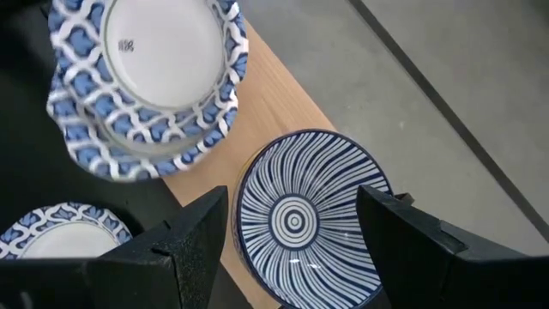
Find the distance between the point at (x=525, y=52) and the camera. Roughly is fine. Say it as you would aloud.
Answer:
seventy inches
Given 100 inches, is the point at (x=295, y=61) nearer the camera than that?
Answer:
yes
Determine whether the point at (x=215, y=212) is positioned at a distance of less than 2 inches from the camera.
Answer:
no
